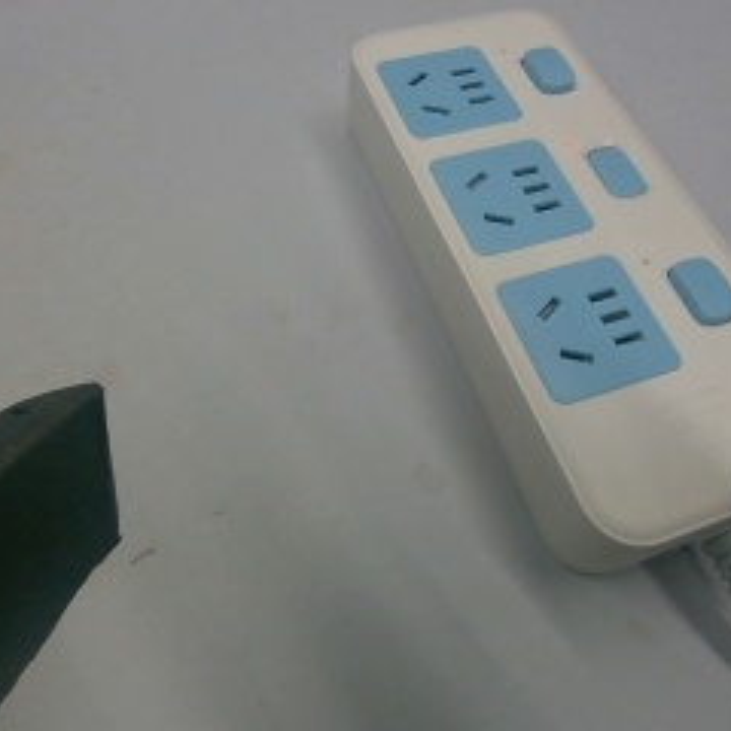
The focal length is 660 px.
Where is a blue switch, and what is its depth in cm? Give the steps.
Location: (705, 290)
Endpoints: (686, 261), (726, 322)
Apparent size = √((726 − 686)² + (322 − 261)²) = 73 px
True size ≈ 1.8 cm
Depth = focal length × true size / apparent size = 660 × 1.8 / 73 = 16.3 cm
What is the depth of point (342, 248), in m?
0.20
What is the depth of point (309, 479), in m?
0.16
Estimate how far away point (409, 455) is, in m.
0.17
